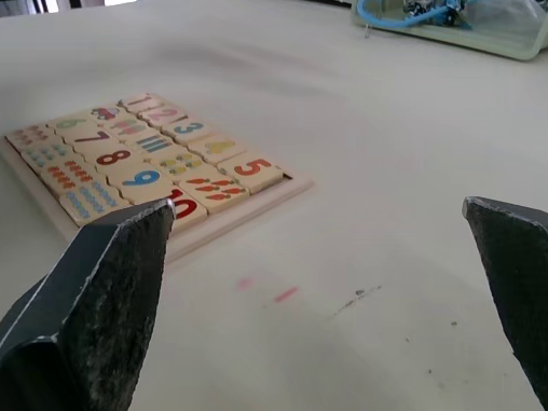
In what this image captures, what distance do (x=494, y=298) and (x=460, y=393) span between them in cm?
7.0

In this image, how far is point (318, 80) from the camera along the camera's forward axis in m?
0.393

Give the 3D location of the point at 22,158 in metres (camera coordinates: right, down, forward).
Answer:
(-0.167, -0.032, 0.278)

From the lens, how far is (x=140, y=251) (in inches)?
3.28

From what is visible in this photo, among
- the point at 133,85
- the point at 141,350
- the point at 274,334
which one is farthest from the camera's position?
the point at 133,85

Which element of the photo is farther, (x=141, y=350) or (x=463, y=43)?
(x=463, y=43)

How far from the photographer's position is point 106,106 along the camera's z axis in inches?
13.33

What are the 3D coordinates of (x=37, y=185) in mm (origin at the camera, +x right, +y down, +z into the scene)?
(-142, -12, 251)

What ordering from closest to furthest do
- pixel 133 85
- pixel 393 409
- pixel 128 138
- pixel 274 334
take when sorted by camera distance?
pixel 393 409 → pixel 274 334 → pixel 128 138 → pixel 133 85

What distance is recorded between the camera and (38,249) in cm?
20.8

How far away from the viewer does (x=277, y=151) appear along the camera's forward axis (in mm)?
286

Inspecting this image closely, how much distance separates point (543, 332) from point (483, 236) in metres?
0.024

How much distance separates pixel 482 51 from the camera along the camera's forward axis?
45.9cm

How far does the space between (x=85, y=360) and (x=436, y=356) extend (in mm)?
132

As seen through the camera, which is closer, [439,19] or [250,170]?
[250,170]

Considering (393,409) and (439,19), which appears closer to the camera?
(393,409)

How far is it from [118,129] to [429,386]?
256 millimetres

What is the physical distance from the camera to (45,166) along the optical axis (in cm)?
26.4

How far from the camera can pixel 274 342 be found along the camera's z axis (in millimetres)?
163

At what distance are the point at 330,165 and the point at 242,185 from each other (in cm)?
6.2

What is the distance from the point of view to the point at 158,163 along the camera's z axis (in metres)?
0.263

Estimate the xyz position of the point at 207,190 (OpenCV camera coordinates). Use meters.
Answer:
(-0.038, -0.009, 0.239)

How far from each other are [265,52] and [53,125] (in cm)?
24.8
